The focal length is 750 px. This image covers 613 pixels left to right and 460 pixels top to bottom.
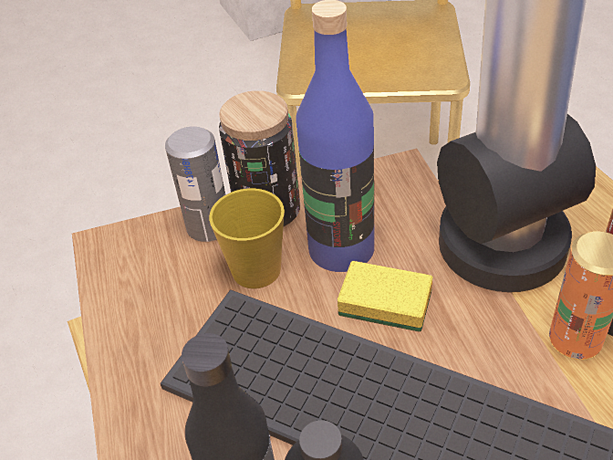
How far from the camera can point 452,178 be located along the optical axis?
773 millimetres

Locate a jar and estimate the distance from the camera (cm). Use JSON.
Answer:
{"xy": [261, 147], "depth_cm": 79.7}

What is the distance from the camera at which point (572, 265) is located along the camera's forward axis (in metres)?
0.664

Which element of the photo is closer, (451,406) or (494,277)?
(451,406)

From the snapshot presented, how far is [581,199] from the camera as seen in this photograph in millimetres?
763

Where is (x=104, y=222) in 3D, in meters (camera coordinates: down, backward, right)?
(-0.021, -2.110, -0.557)

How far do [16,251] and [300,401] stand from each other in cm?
155.3

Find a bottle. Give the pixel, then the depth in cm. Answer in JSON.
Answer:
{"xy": [336, 150], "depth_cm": 71.5}

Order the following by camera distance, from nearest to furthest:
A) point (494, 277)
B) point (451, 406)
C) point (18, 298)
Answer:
point (451, 406)
point (494, 277)
point (18, 298)

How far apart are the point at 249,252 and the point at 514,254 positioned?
11.04 inches

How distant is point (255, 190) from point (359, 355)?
0.690 feet

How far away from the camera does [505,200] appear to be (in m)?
0.711

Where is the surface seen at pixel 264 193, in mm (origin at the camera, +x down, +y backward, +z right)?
(-40, -809, -44)

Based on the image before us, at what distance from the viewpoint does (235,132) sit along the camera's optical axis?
0.792 m

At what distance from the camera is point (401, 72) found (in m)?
1.722

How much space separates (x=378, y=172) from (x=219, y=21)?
2.063 meters

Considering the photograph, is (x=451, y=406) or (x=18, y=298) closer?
(x=451, y=406)

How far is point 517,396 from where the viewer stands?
69.5cm

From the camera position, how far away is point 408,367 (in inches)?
28.49

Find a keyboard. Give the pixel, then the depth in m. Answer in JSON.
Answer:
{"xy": [388, 395], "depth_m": 0.703}
